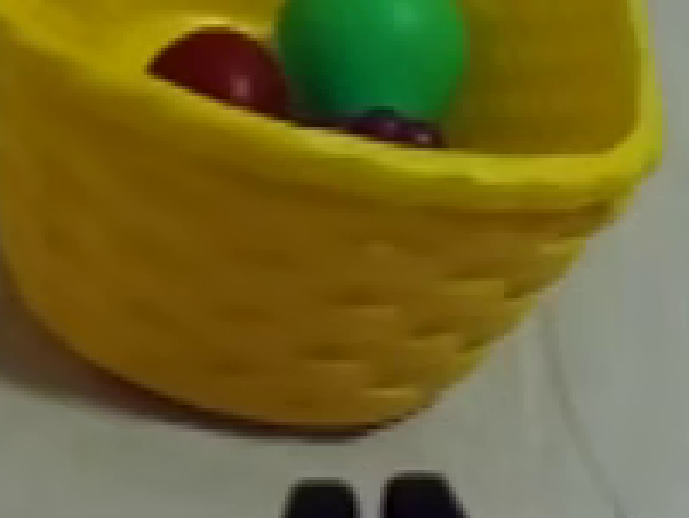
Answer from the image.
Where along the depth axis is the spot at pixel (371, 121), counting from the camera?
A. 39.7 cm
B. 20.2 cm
A.
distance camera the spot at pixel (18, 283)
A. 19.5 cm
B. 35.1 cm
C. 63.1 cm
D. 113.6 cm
B.
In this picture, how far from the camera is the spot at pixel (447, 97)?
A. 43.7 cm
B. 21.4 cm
A.
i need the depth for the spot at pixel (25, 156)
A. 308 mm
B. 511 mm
A.
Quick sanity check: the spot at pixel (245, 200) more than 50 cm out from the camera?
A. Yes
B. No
B.
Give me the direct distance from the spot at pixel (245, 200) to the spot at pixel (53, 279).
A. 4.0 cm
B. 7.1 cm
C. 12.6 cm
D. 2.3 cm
B.
